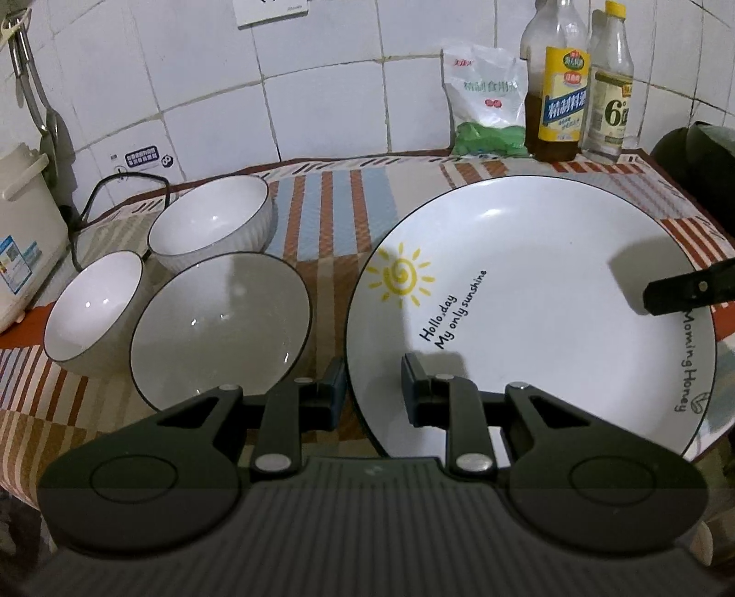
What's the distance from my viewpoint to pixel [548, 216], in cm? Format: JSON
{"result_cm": 19.3}
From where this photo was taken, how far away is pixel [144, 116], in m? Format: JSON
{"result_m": 0.357}
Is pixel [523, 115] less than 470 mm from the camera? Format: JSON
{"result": true}
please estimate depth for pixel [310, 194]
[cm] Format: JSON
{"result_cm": 37.1}
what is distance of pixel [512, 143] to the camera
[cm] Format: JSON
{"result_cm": 38.4}
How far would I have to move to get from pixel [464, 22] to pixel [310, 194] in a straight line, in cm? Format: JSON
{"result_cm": 29.3}
